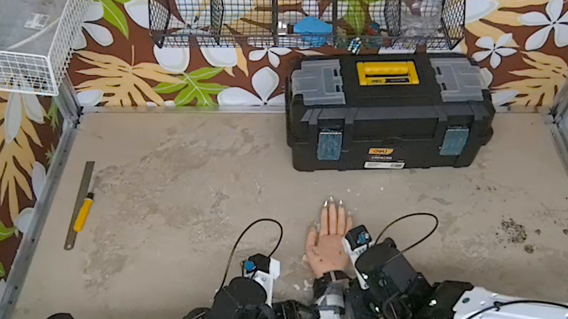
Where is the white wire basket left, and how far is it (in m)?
(5, 23), 0.869 m
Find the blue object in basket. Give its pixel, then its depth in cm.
(309, 28), 96.1 cm
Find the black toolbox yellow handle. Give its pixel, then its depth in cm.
(343, 111), 98.5 cm
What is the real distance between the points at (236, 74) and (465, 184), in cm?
57.2
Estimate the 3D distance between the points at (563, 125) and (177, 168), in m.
0.948
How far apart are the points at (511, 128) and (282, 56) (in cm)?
58.5
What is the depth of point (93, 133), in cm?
119.9
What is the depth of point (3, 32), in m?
0.864
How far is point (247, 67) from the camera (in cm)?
118.4
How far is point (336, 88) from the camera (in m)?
1.018
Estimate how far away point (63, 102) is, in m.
1.220
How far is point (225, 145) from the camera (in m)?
1.177
